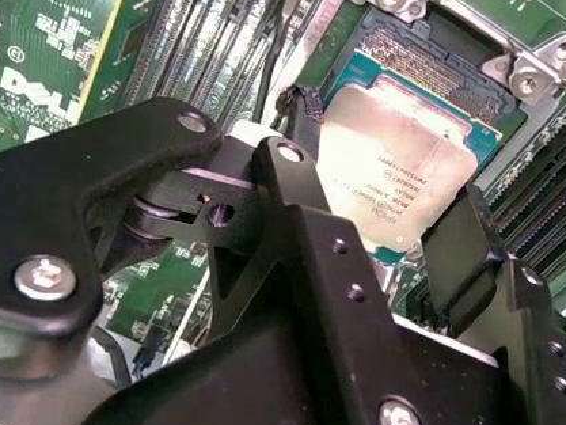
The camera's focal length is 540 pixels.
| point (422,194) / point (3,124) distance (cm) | 14.0 |
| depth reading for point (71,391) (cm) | 6.6 |
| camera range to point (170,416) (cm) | 6.0 |
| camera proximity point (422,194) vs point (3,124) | point (422,194) |
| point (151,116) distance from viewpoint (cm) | 10.6 |
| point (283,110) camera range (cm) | 15.5 |
